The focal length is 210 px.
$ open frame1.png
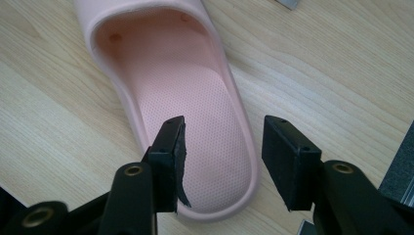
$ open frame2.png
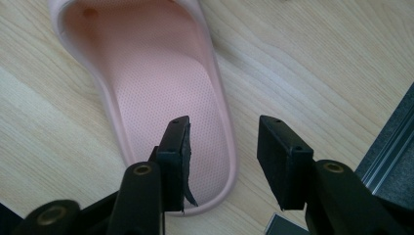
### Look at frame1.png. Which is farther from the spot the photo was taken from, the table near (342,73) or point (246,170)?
Between the table near (342,73) and point (246,170), the one lying at greater depth is the table near (342,73).

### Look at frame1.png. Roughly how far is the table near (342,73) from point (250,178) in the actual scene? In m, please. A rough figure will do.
Between the table near (342,73) and point (250,178), the distance is 0.14 m.

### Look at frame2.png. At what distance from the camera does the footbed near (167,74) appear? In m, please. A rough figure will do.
Relative to the camera, the footbed near (167,74) sits at a depth of 0.16 m.

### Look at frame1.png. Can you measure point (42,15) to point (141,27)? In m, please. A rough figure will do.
The 3D distance between point (42,15) and point (141,27) comes to 0.11 m.

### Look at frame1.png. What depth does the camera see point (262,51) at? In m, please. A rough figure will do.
Point (262,51) lies at roughly 0.21 m from the camera.

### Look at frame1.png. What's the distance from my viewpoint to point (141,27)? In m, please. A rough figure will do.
The estimated depth of point (141,27) from the camera is 0.19 m.

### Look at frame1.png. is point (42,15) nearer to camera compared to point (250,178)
no

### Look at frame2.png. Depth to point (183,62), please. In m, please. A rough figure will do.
Along the camera's viewing axis, point (183,62) is 0.16 m out.

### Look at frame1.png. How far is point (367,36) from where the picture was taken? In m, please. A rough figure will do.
Judging by eye, point (367,36) is 0.21 m from the camera.

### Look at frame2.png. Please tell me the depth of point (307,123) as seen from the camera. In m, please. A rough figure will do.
Along the camera's viewing axis, point (307,123) is 0.20 m out.

